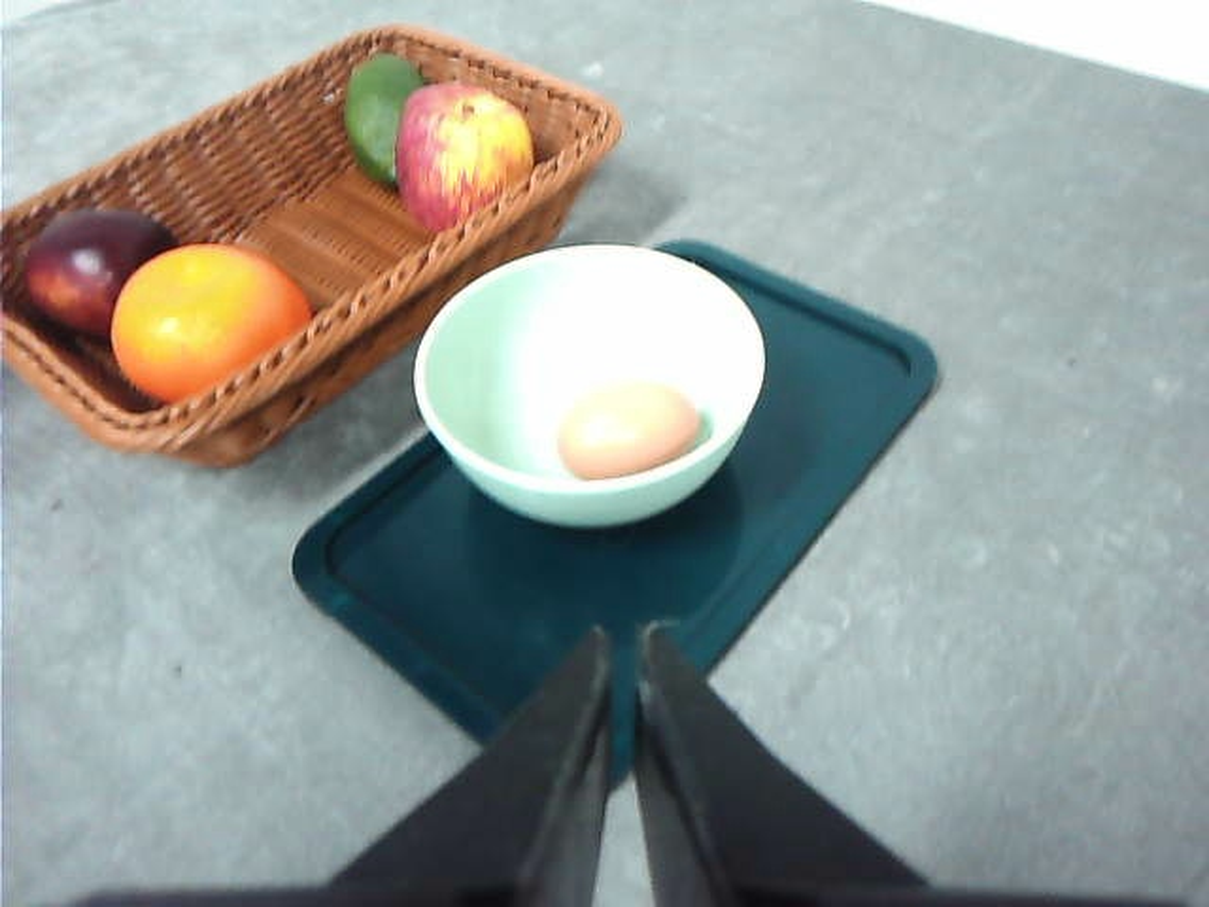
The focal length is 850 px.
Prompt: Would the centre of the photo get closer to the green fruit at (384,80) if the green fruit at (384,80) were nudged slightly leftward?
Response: No

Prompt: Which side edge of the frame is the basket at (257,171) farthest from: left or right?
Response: Right

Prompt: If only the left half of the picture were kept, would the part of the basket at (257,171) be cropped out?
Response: No

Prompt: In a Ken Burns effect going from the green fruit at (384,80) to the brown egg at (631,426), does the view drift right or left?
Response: Right

